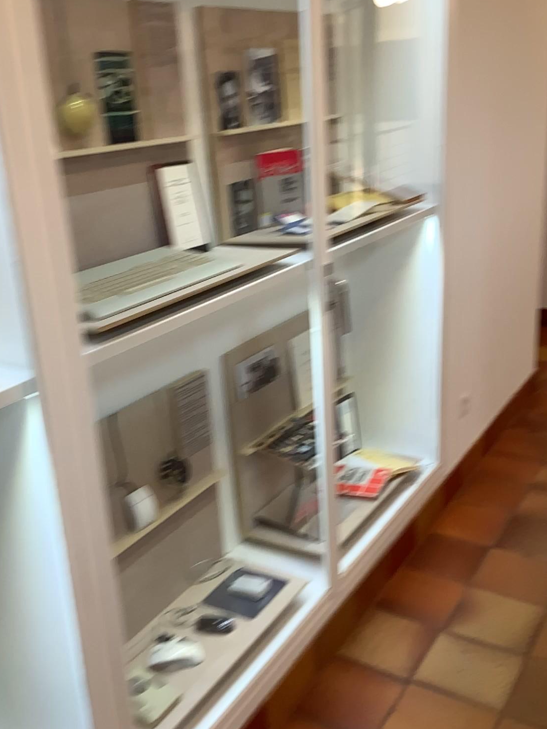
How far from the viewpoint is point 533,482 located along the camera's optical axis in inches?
126

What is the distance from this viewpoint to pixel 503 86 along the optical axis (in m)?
2.99

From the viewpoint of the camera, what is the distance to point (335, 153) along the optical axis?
2682mm

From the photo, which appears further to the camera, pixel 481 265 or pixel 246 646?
pixel 481 265

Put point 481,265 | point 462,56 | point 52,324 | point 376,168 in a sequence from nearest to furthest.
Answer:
point 52,324, point 376,168, point 462,56, point 481,265

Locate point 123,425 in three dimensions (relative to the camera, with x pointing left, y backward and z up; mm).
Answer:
(381, -2010, -155)

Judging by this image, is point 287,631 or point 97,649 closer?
point 97,649

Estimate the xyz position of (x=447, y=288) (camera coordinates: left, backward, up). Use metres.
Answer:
(-0.65, -3.00, 0.29)

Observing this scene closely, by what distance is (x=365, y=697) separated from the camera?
2.14 m

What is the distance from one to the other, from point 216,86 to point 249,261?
0.63 meters

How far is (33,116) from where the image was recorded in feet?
3.74

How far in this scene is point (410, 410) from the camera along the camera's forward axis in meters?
2.97

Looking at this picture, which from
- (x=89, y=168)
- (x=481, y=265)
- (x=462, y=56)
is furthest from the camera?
(x=481, y=265)

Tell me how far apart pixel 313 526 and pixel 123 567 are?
692 mm

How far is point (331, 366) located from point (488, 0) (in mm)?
1648

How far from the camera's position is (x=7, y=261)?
3.92 feet

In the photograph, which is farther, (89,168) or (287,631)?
(287,631)

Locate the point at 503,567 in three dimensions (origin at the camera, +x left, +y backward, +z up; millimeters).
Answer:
(-761, -2665, -672)

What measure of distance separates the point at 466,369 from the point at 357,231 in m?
1.03

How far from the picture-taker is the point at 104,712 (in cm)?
151

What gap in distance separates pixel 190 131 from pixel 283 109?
357 millimetres

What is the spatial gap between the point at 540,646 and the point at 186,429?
119cm

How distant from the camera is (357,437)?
10.2ft
